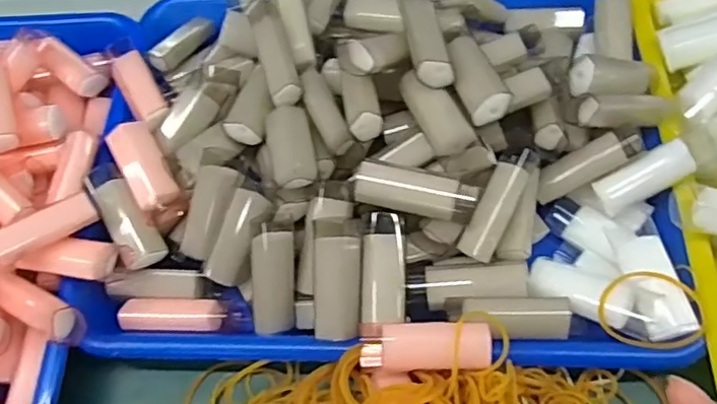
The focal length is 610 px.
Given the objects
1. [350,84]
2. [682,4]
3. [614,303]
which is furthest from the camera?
[682,4]

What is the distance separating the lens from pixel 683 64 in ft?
1.16

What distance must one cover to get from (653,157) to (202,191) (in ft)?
0.78

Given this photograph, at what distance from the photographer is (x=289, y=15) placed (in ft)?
1.16

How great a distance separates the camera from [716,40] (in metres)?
0.34

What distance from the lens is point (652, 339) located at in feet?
0.95

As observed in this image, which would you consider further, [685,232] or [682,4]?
[682,4]

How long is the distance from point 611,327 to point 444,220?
93mm

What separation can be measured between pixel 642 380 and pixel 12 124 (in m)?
0.36

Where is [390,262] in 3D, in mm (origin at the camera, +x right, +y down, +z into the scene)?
(16, 31, 309)

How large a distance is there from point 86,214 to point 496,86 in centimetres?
22.1

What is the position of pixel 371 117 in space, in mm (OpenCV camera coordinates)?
(6, -42, 303)

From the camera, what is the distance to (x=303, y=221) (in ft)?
1.04

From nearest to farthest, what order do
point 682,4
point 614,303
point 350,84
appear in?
point 614,303
point 350,84
point 682,4

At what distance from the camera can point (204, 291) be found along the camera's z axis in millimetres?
331

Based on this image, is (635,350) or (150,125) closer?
(635,350)

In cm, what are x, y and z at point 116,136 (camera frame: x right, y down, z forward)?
(-13.5, -3.7, 34.1)

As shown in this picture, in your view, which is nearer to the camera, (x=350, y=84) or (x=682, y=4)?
(x=350, y=84)

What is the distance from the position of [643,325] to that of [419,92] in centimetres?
15.6

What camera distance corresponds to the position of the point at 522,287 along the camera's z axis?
1.014ft

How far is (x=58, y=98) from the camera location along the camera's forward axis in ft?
1.28

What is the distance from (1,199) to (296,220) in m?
0.15

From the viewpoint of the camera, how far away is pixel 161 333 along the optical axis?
32.3 cm
